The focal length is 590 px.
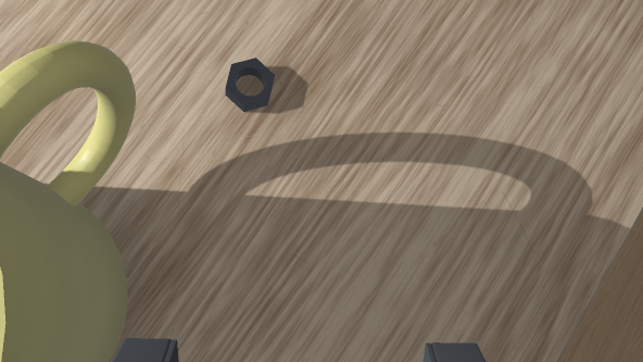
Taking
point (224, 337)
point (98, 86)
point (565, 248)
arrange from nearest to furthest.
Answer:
point (98, 86) < point (224, 337) < point (565, 248)

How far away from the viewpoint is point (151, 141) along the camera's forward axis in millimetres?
209

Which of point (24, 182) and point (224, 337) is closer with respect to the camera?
point (24, 182)

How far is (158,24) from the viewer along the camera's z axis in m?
0.216

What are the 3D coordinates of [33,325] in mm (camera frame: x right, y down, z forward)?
(-50, 25, 100)

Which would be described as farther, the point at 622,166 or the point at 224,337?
the point at 622,166

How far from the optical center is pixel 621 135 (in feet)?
0.787

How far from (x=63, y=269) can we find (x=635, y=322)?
3.935ft

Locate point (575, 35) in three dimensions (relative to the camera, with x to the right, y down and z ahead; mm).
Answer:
(105, -60, 244)

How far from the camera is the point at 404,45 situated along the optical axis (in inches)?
9.07

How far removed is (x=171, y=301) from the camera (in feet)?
0.661

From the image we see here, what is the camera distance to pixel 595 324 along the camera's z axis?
1092 mm

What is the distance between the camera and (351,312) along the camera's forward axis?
0.211 m

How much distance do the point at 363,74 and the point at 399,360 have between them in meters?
0.107

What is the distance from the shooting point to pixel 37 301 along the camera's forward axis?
0.338ft

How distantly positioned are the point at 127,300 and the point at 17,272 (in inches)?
4.26

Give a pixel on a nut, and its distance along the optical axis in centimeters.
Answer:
[249, 70], 21.3 centimeters

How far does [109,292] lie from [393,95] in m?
0.125
